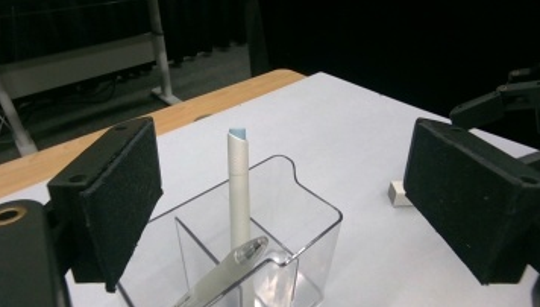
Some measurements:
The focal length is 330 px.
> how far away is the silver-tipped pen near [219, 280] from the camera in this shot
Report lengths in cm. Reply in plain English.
Estimated at 14.9 cm.
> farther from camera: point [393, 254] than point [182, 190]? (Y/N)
N
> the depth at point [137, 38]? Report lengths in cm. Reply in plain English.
168.8 cm, roughly.
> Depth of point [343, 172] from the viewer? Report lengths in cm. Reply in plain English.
About 38.2 cm from the camera.
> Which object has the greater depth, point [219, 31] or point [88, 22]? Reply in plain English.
Point [219, 31] is farther.
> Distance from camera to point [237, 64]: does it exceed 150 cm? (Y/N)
Y
